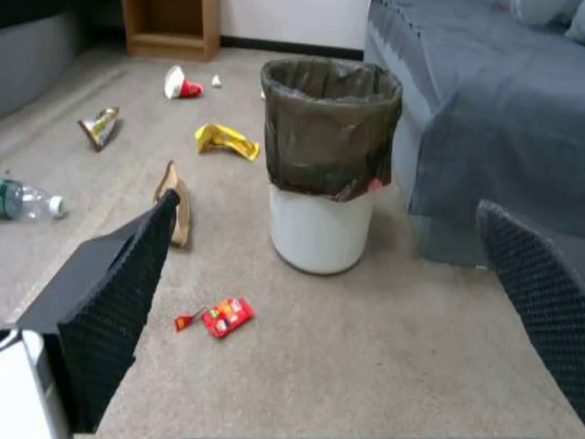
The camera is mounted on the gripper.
nearest to cam (the trash can at 325,166|the surface at 364,22) = trash can at 325,166
the surface at 263,258 z distance from camera (cm) = 68.2
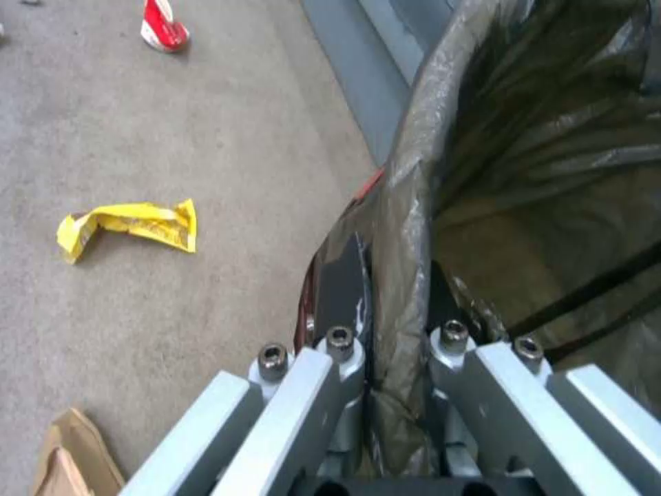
nearest to cam (the yellow wrapper at 131,226|the surface at 142,142) = yellow wrapper at 131,226
the surface at 111,401 z distance from camera (cm) = 38.4
